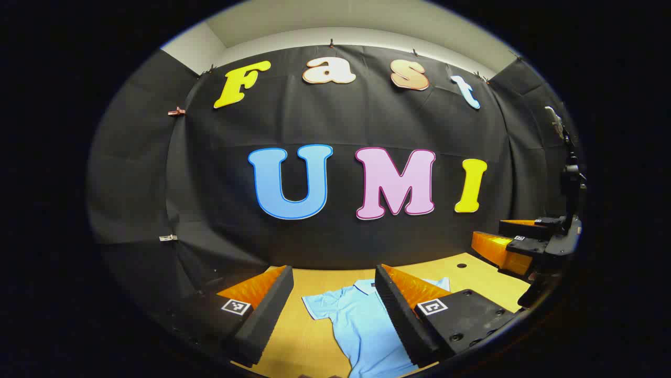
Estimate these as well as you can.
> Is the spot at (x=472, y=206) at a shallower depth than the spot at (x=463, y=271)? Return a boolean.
false
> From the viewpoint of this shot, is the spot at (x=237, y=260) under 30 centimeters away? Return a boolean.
false
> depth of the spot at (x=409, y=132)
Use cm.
Close to 62.6 centimeters.
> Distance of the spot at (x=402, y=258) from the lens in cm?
That's 70.0 centimeters.
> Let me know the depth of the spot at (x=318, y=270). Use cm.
Around 73.2 centimeters.
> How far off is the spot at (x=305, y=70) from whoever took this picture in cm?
The spot at (x=305, y=70) sits about 57.7 centimeters away.
